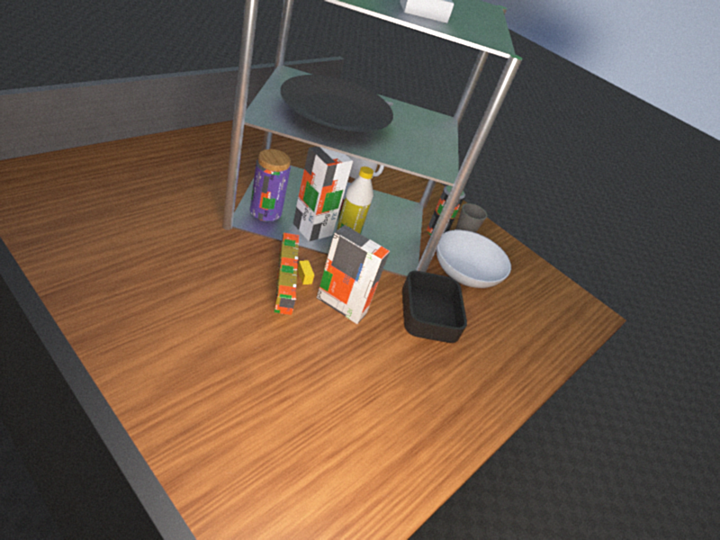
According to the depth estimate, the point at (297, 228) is 122.1 centimeters from the camera.
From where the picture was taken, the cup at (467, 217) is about 130.5 centimeters away.
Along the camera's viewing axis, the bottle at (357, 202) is 115.5 centimeters out.
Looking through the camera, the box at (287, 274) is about 104.5 centimeters away.
